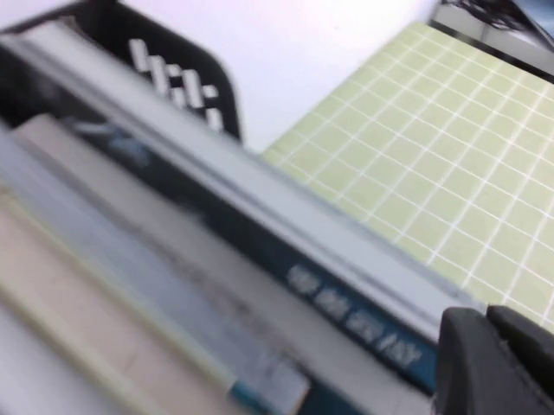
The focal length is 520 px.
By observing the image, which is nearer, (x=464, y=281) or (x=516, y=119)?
(x=464, y=281)

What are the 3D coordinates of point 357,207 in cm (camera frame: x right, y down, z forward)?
(9.2, -0.8, 60.8)

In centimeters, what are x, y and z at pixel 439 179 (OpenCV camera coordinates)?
(20.3, -4.3, 66.5)

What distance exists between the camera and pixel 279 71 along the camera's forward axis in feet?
1.807

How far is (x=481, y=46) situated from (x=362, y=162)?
41.0 cm

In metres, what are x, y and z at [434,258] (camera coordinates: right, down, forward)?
(0.171, 0.049, 0.576)

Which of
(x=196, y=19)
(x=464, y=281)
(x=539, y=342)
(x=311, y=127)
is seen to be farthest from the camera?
(x=311, y=127)

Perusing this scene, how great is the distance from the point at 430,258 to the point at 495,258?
7.8cm

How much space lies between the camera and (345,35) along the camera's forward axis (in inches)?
25.58

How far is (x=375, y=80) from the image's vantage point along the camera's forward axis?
790 millimetres

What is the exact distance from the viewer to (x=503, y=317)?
107 millimetres

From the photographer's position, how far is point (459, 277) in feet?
1.844

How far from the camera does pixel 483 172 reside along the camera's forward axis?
689 millimetres

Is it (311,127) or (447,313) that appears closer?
(447,313)

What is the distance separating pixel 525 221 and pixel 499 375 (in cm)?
61.2

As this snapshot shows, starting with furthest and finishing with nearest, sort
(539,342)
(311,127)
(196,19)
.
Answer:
(311,127) > (196,19) > (539,342)

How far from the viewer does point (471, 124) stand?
0.759m

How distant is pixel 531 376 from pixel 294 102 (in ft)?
1.855

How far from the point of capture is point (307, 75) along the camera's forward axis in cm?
61.8

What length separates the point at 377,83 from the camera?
786mm

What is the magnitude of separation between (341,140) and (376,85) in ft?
0.502

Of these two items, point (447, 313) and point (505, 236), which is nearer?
point (447, 313)

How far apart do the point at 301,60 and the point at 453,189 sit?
24.8 cm
